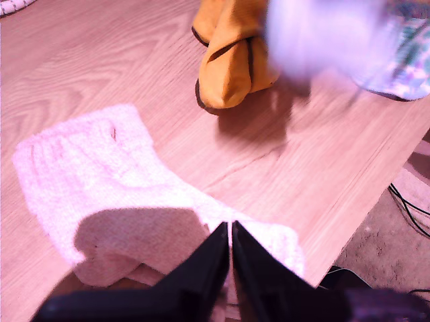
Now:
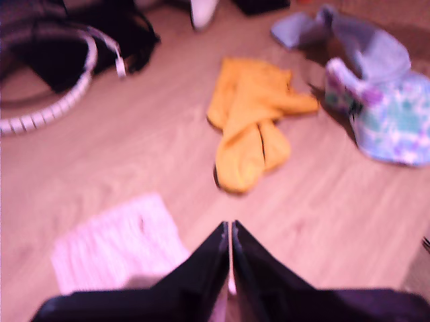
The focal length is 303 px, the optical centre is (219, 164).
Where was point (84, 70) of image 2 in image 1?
out of view
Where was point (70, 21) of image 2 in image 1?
out of view
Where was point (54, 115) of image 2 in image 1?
[17, 9]
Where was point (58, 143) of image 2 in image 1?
[21, 41]
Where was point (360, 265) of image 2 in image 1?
[335, 190]
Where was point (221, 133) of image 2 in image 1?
[206, 46]
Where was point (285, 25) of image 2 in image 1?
out of view
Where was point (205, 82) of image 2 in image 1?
out of view
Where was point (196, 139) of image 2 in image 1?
[179, 51]
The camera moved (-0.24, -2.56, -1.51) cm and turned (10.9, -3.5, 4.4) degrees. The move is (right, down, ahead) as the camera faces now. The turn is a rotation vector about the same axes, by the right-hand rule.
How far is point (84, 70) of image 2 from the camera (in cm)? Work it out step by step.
Match in image 1: out of view, so can't triangulate
Estimated depth ≈ 43.3 cm
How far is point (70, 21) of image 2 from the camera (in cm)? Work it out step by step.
Match in image 1: out of view, so can't triangulate
Estimated depth ≈ 49.3 cm
